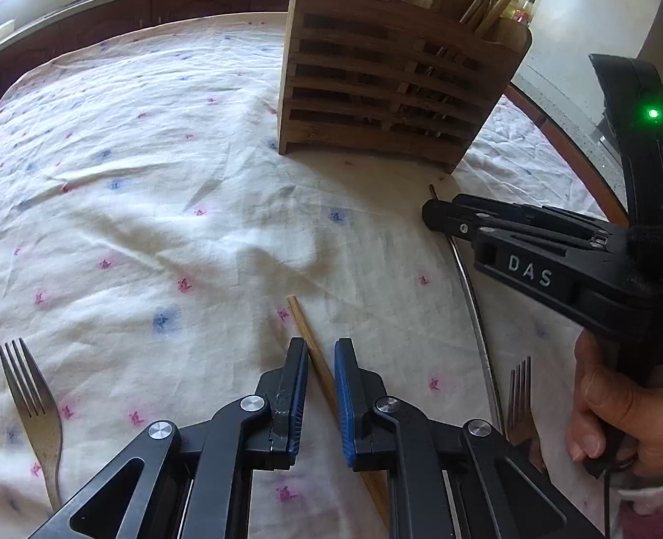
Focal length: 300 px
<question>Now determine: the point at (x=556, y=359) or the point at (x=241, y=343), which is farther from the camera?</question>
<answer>the point at (x=556, y=359)</answer>
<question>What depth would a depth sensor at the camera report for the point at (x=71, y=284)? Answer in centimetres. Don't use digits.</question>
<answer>eleven centimetres</answer>
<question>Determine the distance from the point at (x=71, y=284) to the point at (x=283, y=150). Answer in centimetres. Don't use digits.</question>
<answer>fifteen centimetres</answer>
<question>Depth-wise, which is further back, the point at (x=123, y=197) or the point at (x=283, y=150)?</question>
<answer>the point at (x=283, y=150)</answer>
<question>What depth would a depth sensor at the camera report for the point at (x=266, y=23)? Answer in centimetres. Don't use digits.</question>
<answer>thirty-one centimetres</answer>
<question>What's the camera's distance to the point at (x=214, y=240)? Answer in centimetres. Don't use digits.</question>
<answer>fourteen centimetres</answer>
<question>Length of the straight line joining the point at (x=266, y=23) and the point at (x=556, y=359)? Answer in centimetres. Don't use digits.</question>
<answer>forty-nine centimetres</answer>
